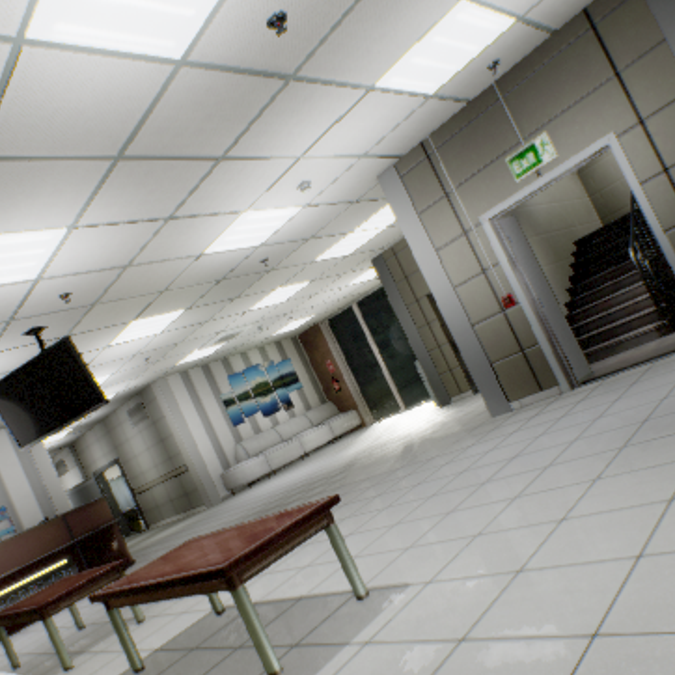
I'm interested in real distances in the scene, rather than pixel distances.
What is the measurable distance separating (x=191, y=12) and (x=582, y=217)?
958 centimetres

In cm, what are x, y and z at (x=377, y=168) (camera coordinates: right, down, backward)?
(47, -199, -732)

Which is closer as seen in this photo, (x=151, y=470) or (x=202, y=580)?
(x=202, y=580)

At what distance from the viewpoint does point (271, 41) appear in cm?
406

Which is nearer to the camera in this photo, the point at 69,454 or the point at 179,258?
the point at 179,258

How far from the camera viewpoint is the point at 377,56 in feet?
16.0

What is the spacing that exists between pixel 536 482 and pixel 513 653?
194 centimetres

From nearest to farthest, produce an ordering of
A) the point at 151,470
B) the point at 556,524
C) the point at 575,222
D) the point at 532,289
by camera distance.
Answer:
the point at 556,524
the point at 532,289
the point at 575,222
the point at 151,470

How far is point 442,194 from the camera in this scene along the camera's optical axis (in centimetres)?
709

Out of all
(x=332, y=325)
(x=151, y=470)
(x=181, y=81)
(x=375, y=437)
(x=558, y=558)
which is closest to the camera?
(x=558, y=558)

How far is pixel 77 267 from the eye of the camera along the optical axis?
596 cm

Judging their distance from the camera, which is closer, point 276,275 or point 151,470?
point 276,275

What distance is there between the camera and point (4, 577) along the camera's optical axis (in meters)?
7.60

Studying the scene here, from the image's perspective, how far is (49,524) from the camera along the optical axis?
8.22 meters

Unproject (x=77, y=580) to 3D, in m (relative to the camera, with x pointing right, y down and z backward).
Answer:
(-2.20, 2.06, -4.82)

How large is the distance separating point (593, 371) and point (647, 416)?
10.9ft

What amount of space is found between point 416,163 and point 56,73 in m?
4.59

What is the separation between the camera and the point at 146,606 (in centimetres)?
532

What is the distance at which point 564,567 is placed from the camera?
7.59 feet

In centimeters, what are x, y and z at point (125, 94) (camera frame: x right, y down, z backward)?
(-134, -152, -385)

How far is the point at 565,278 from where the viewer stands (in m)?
9.79

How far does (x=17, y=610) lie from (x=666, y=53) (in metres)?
7.24

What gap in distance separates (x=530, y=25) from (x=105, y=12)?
4.00 m
